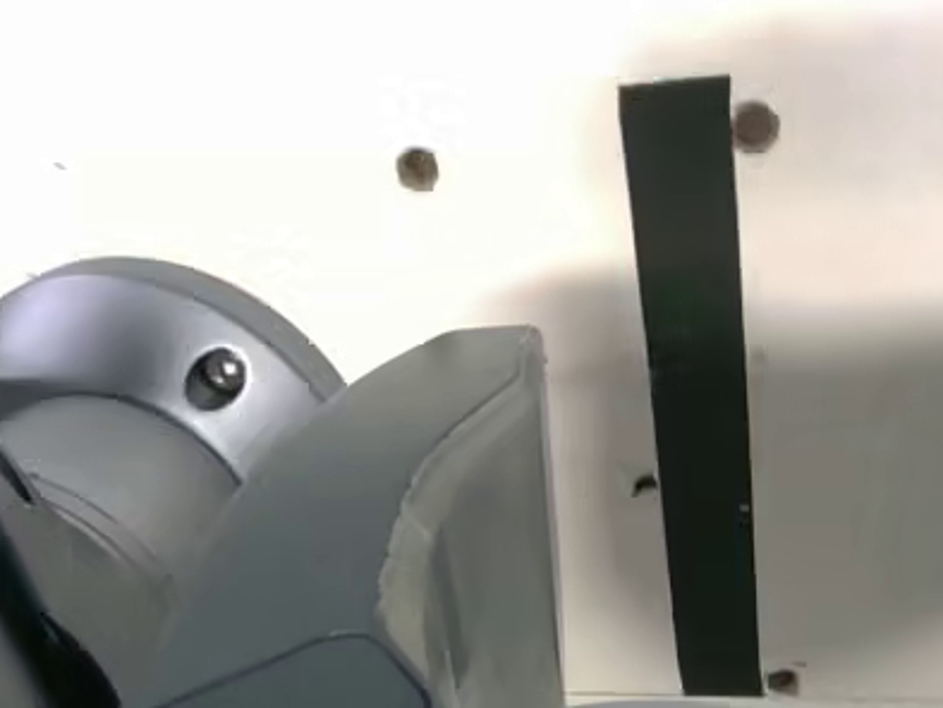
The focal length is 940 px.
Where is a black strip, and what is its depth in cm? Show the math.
Position in the image: (678, 163)
Edges: (652, 391), (745, 385)
Apparent size = sqrt((745 - 652)^2 + (391 - 385)^2) = 93 px
Real size ≈ 1.9 cm
Depth = focal length * real size / apparent size = 940 * 1.9 / 93 = 19.2 cm
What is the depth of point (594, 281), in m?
0.19
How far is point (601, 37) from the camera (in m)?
0.17
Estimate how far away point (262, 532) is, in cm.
8.4
